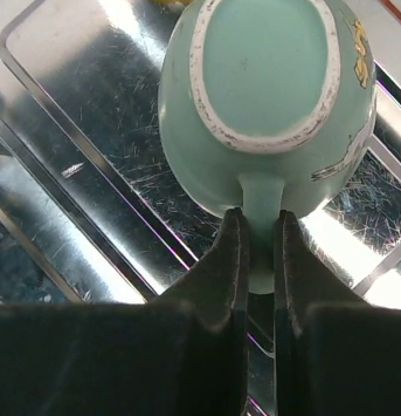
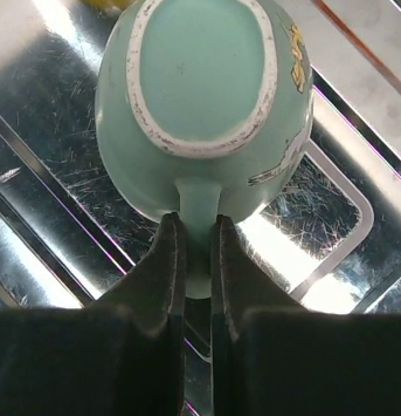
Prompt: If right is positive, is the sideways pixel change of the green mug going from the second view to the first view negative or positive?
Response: positive

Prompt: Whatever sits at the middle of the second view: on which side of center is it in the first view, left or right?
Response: right

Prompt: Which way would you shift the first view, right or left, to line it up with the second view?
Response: left

